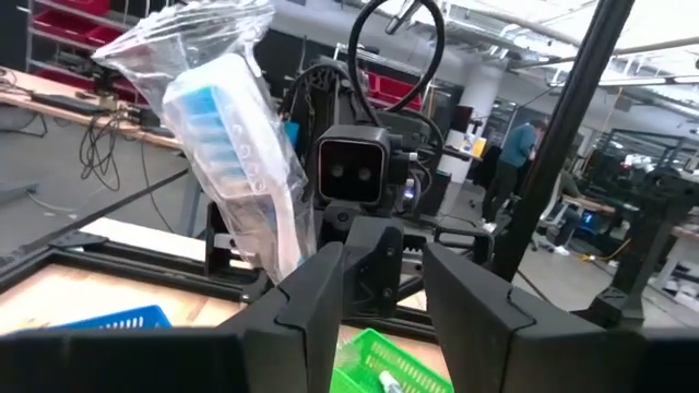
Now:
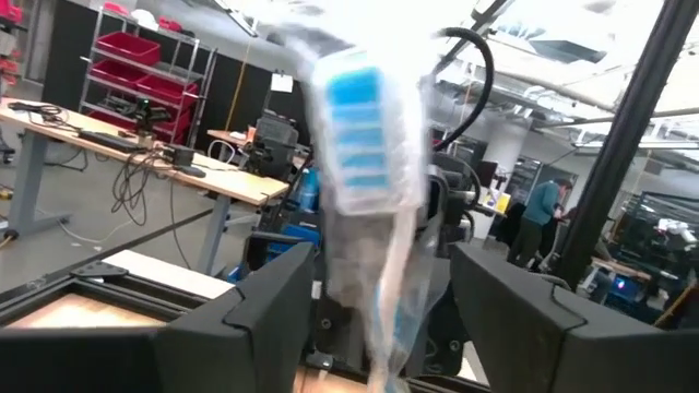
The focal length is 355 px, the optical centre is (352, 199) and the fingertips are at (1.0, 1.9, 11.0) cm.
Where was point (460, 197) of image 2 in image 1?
[404, 158]
